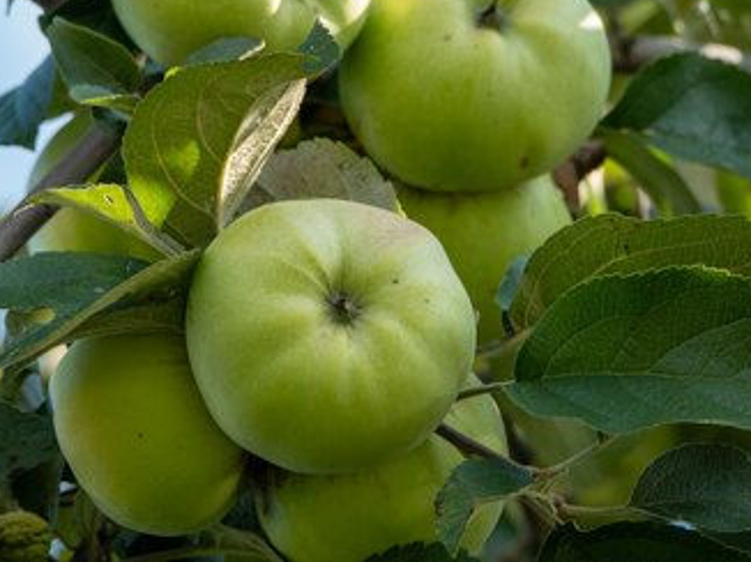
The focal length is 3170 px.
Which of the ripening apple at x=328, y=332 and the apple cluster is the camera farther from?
the apple cluster
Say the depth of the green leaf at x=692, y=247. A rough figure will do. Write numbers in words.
seventy-six centimetres
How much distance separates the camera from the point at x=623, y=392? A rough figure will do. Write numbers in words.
seventy-three centimetres
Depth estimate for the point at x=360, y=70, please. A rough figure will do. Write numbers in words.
eighty-five centimetres
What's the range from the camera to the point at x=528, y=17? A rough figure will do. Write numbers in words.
eighty-four centimetres
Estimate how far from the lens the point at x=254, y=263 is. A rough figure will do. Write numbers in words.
seventy-three centimetres
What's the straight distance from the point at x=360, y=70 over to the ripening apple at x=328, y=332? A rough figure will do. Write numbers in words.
fourteen centimetres
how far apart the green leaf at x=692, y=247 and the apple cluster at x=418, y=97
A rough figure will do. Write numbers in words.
ten centimetres
